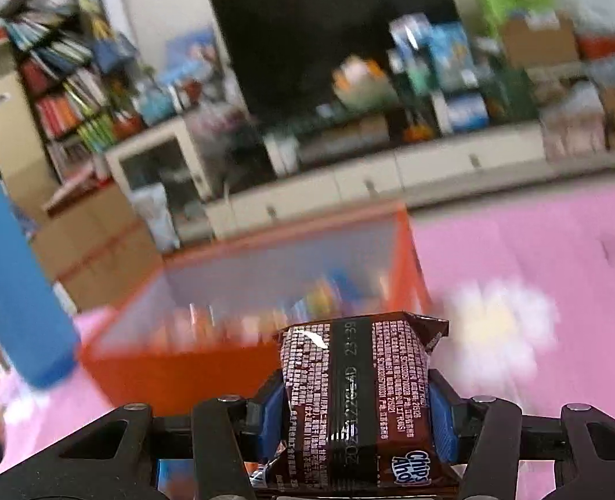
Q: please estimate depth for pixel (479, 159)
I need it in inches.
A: Around 59.0 in.
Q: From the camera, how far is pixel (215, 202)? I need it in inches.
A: Around 70.4 in.
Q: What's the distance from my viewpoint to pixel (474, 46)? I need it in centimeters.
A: Around 161.4 cm.
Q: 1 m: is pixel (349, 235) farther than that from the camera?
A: No.
